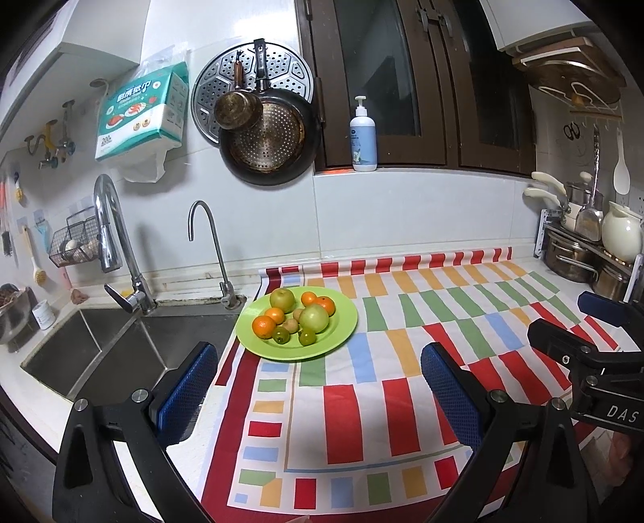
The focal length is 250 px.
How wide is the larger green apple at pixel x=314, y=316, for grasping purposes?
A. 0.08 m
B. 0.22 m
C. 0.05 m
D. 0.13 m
C
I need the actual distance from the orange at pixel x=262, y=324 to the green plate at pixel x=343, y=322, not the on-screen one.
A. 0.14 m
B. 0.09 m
A
